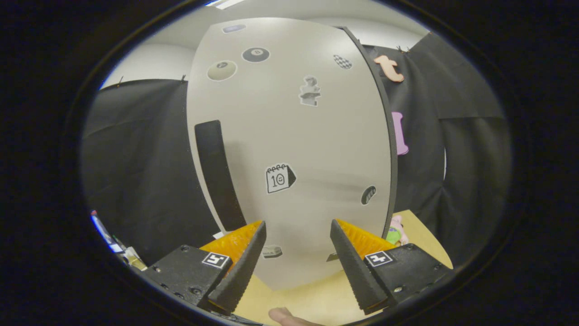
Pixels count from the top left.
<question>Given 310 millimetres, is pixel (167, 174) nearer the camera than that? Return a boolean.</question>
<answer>false</answer>
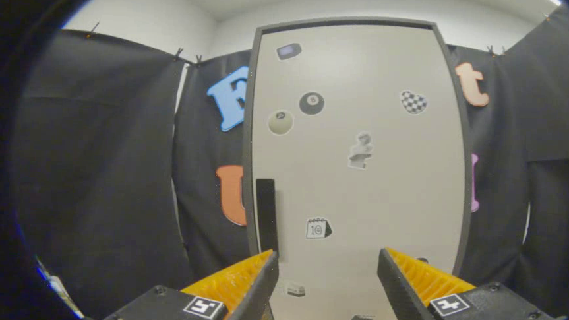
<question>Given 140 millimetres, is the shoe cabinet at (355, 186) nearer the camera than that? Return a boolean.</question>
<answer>false</answer>
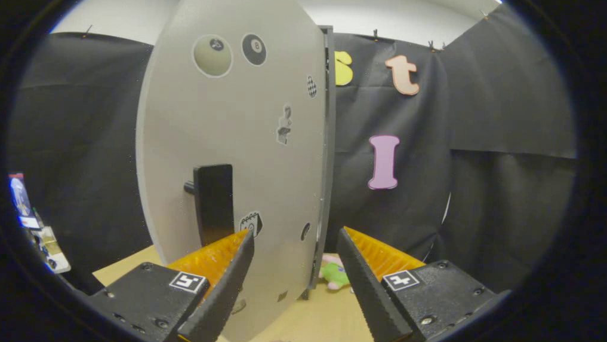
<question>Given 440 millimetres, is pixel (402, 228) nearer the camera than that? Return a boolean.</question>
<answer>false</answer>
